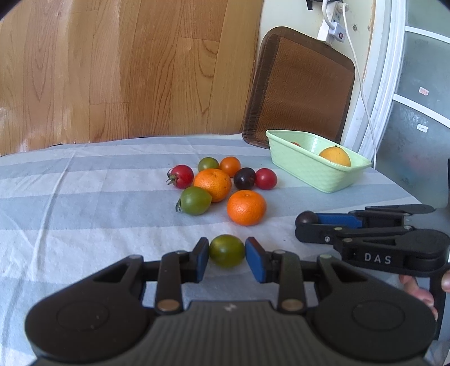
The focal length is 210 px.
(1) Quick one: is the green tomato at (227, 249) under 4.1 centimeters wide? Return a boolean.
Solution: true
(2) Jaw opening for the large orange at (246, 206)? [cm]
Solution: It measures about 3.8 centimeters.
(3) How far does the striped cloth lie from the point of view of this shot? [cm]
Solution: It's 18.0 centimeters away.
